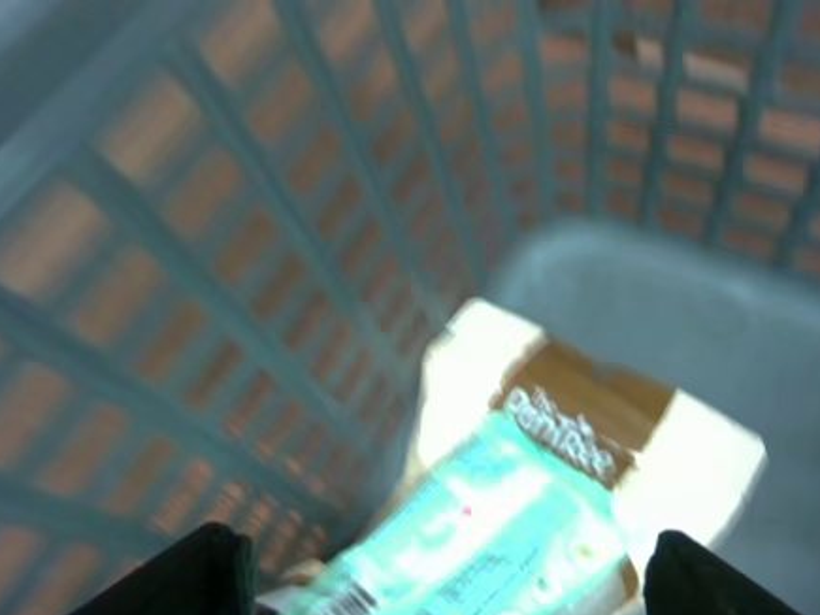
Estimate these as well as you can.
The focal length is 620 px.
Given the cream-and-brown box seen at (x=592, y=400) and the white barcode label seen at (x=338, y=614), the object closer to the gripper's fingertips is the white barcode label.
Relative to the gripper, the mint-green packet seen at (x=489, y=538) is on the right.
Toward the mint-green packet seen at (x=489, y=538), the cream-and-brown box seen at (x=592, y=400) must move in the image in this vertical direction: down.
